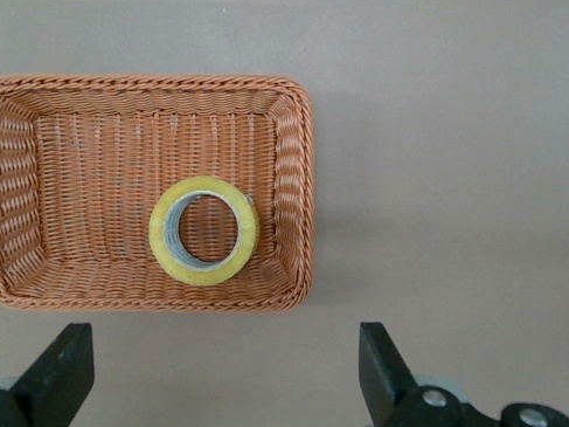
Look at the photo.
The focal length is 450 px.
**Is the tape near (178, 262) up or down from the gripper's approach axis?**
Go down.

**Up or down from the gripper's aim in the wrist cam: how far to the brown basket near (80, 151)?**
Around 4 cm up, I think.

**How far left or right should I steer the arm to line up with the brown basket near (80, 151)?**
Probably 19 cm left.

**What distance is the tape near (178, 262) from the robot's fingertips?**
30 cm.

